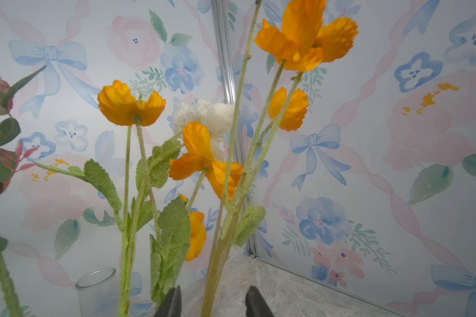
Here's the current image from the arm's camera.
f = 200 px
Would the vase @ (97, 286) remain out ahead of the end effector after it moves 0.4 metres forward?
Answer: Nope
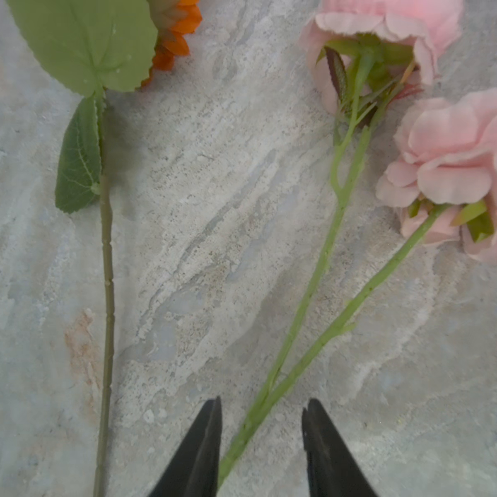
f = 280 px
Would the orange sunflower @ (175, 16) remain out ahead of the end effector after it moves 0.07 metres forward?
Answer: Yep
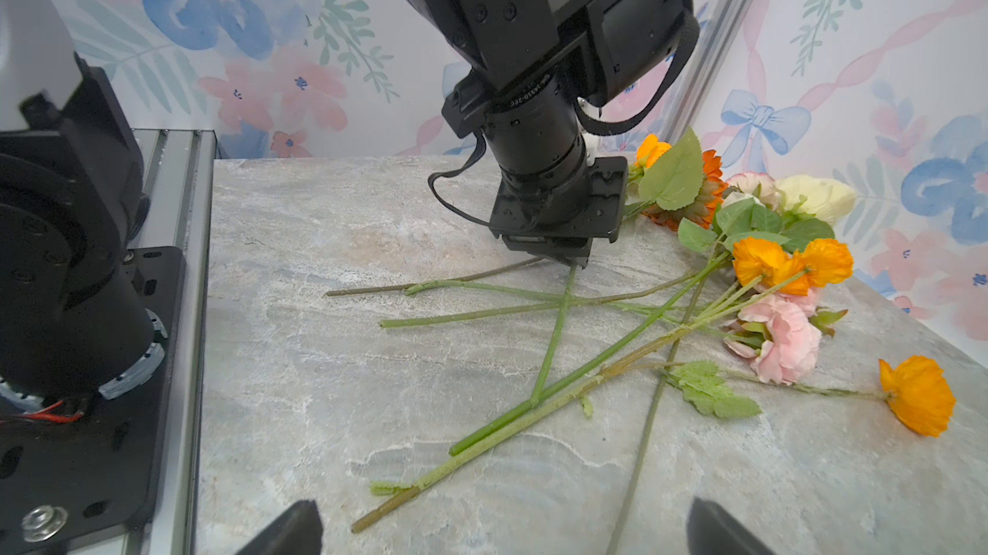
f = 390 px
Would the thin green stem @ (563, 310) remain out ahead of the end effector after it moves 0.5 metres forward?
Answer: Nope
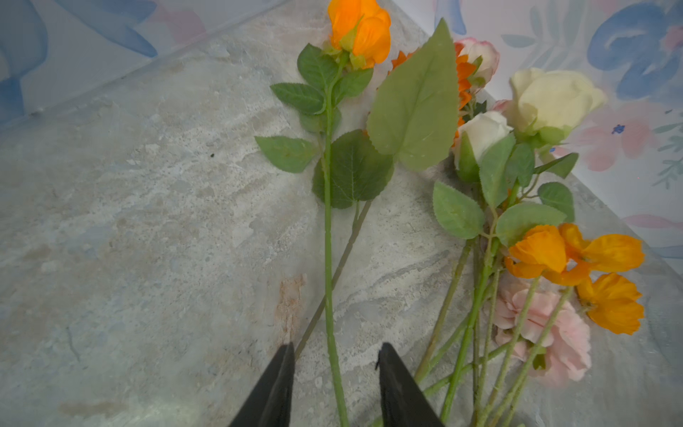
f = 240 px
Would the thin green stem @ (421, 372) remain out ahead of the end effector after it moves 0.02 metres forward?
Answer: Yep
